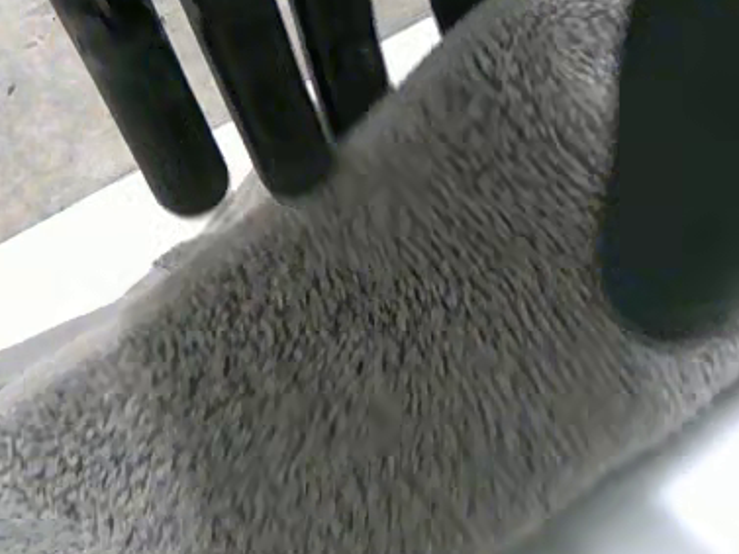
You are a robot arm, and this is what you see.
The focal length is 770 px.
Operator: What's the distance to the point at column 83, row 231 from the camera position in m?
Robot: 0.588
Operator: How far does the point at column 79, row 130 lie from the point of view of this shot in m?
Robot: 0.632
Operator: In terms of distance to the camera, which is greater: the point at column 122, row 192 or the point at column 126, row 243?
Robot: point at column 122, row 192
Operator: Depth of the point at column 38, row 251 from the viewer in m?
Robot: 0.590
Operator: need distance the point at column 126, row 243 to the point at column 83, row 231
(in m)
Robot: 0.076
